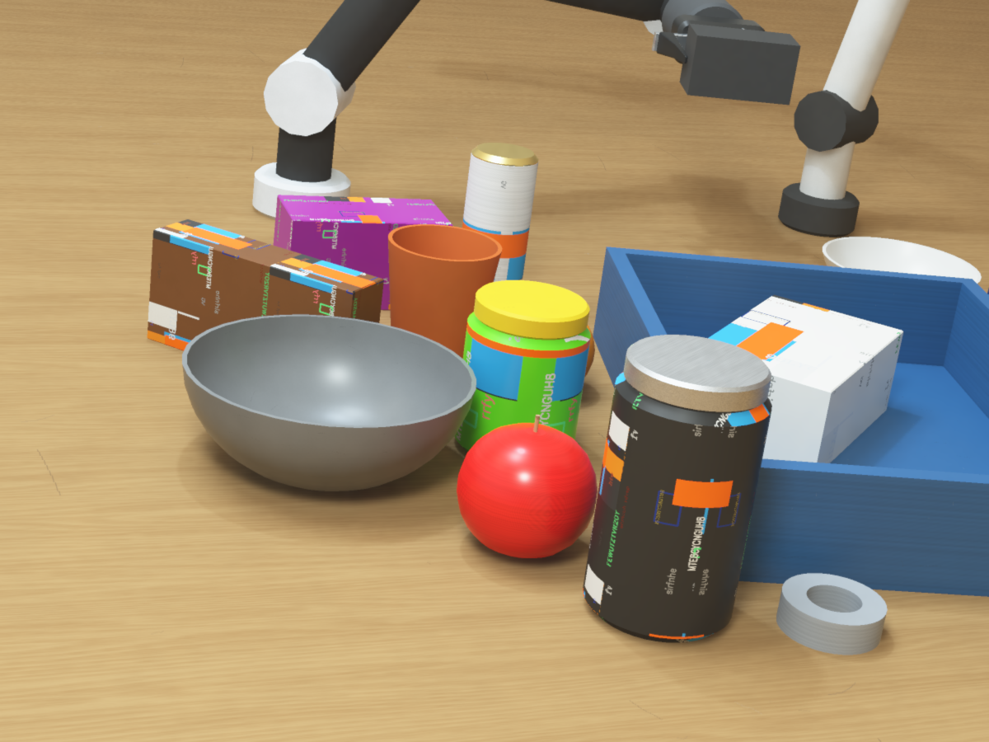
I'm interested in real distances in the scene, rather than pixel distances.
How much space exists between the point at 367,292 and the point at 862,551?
38.1cm

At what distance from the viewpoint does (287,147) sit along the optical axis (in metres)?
1.626

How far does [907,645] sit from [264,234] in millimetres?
753

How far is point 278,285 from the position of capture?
126.2cm

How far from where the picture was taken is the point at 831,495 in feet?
3.529

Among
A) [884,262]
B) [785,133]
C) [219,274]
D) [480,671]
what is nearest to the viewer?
[480,671]

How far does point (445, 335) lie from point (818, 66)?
4.773ft

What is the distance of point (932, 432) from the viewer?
1345mm

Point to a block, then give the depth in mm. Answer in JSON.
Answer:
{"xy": [739, 64], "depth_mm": 1542}

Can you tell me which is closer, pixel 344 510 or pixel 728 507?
pixel 728 507

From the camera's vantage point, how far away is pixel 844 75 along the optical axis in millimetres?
1753

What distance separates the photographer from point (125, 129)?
185.2cm

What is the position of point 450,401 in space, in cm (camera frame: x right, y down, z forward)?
(-2.9, 2.0, 118.6)

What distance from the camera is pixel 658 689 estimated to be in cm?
96.4

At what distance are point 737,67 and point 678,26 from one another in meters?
0.090

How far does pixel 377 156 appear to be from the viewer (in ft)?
6.154

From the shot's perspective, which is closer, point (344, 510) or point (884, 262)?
point (344, 510)

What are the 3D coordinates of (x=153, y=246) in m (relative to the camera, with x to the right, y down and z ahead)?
(-0.243, -0.089, 1.307)
